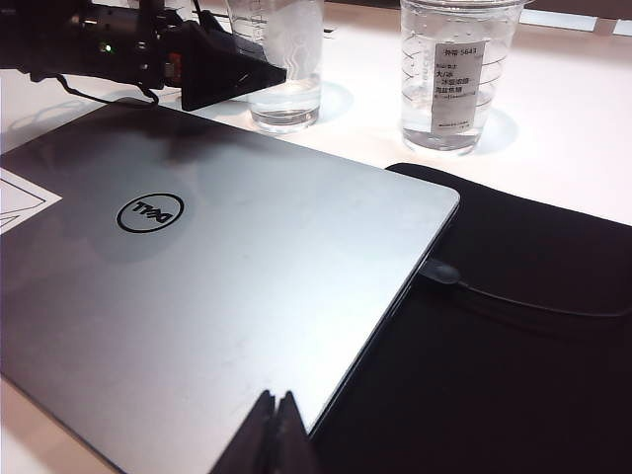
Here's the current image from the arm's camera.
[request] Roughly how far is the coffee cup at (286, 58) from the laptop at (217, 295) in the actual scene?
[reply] Around 0.216 m.
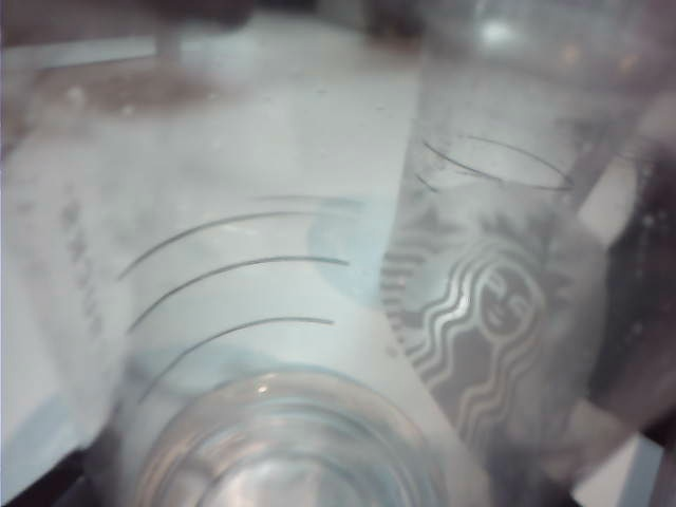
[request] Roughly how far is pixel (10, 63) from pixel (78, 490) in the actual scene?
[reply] Around 0.415 m.
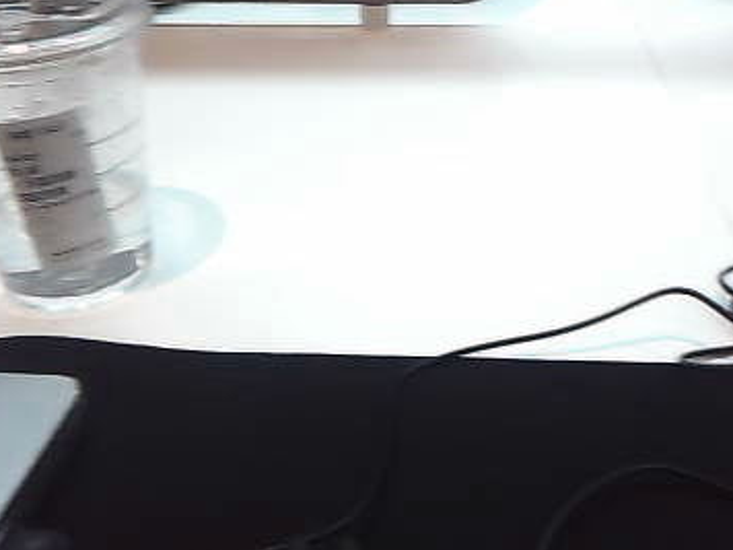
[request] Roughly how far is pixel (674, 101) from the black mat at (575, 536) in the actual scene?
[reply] Around 0.371 m.
